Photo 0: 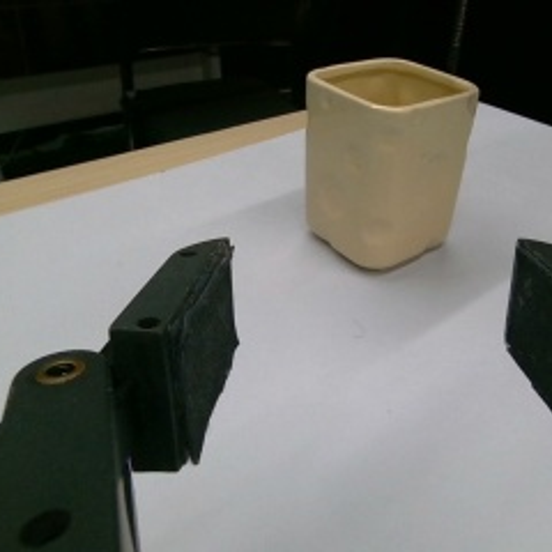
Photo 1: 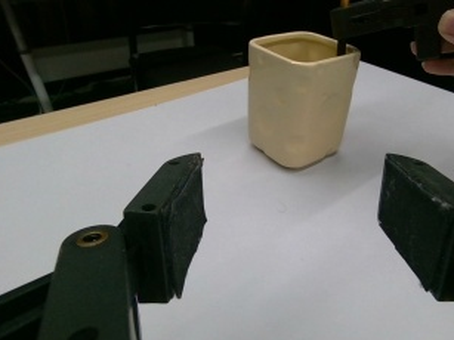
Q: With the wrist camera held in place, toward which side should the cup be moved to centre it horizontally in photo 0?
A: left
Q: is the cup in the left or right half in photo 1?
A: right
